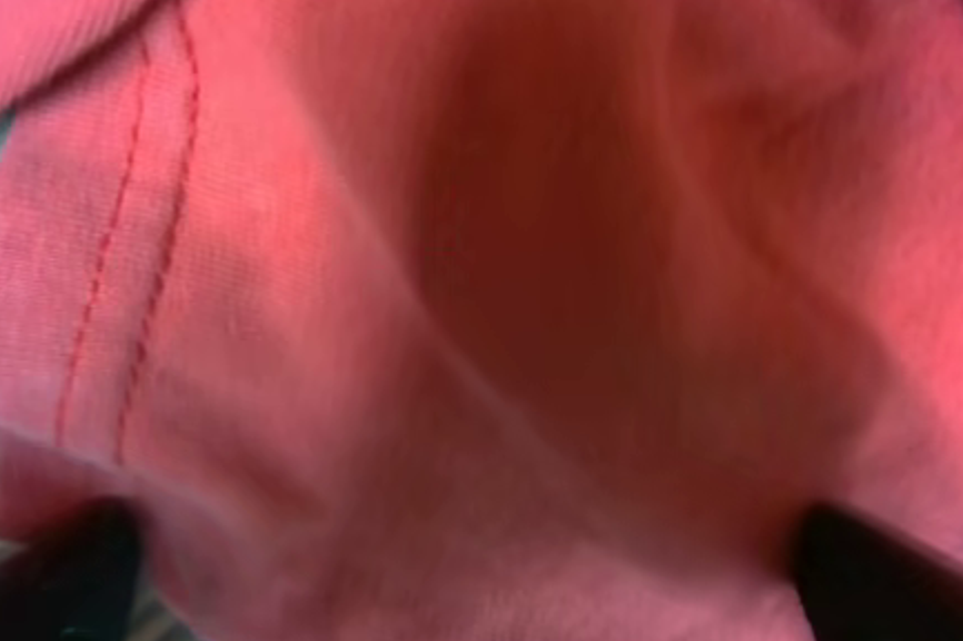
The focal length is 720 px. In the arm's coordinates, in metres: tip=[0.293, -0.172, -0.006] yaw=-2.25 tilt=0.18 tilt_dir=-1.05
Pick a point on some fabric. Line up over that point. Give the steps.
Fabric: at (574, 219)
Where the gripper would land: (465, 537)
Gap right in the image: about 0.014 m
Gap up in the image: about 0.042 m
Image right, in the arm's axes = (cos(yaw), sin(yaw)) = (cos(-2.25), sin(-2.25)) = (-0.628, -0.778)
Image up, in the arm's axes = (-sin(yaw), cos(yaw)) = (0.778, -0.628)
Move = gap right * image right + gap up * image up = 0.014 * (-0.628, -0.778) + 0.042 * (0.778, -0.628) = (0.024, -0.037) m
Goal = tip + move = (0.293, -0.172) + (0.024, -0.037) = (0.317, -0.209) m
Length of the move = sqrt(0.024^2 + (-0.037)^2) = 0.044 m
Already lined up (within 0.02 m)? 0.044 >= 0.02, so no
